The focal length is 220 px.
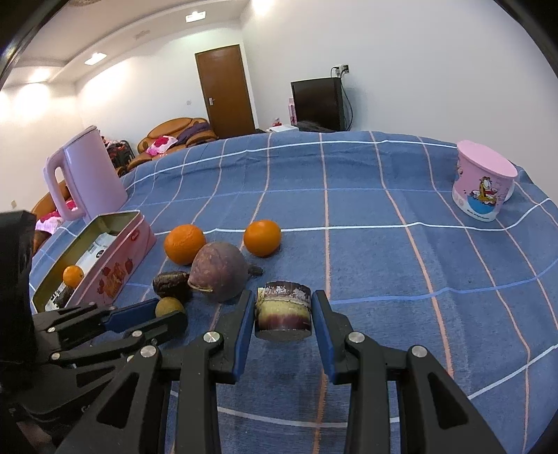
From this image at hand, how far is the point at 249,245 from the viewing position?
20.0cm

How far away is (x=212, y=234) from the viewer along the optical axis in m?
0.247

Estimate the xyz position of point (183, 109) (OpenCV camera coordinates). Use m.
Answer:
(-1.843, -2.454, 3.178)

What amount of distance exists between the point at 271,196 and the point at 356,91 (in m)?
1.429

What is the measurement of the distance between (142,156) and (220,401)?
375.4 centimetres

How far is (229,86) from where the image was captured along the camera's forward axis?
10.747 feet

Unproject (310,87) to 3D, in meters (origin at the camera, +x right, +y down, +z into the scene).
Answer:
(0.242, -1.256, 1.430)

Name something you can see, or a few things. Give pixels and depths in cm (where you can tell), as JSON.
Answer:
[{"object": "dark monitor", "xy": [317, 103], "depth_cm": 146.3}, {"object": "upside-down pink cartoon cup", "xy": [482, 185]}, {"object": "pink kettle", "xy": [87, 175]}]

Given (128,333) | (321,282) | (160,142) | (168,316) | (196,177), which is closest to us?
(128,333)

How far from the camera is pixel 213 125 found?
11.898ft

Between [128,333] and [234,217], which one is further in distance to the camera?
[234,217]

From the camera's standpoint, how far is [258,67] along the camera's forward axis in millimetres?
2667

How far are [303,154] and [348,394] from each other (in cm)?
31.7

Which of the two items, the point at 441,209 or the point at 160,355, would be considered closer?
the point at 160,355

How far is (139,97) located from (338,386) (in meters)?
4.594

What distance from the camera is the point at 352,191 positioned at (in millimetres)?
279

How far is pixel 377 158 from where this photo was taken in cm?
29.0

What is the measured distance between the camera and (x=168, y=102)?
9.770 feet
